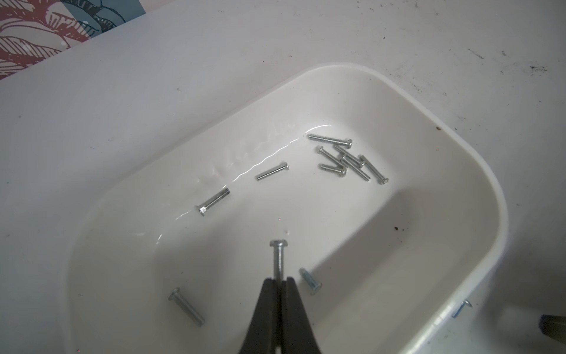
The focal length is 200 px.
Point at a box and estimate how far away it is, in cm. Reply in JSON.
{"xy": [398, 101], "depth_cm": 15.3}
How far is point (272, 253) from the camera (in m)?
0.168
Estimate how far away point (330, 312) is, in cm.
15.1
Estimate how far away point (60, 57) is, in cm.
28.6
